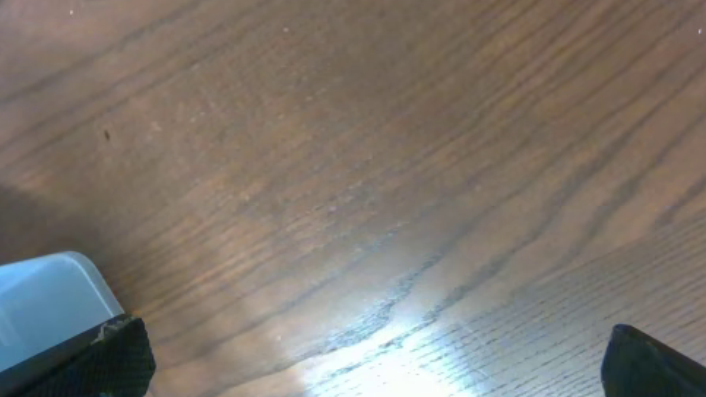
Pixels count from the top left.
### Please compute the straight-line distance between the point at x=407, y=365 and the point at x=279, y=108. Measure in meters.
The distance is about 0.158 meters.

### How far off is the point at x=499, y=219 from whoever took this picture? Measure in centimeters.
24.6 centimeters from the camera.

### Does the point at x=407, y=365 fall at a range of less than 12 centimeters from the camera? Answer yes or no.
no

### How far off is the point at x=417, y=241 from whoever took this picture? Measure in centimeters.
It's roughly 25.5 centimeters from the lens.

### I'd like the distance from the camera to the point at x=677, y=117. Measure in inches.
That's 8.9 inches.

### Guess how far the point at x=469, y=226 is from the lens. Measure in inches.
9.8 inches, roughly.

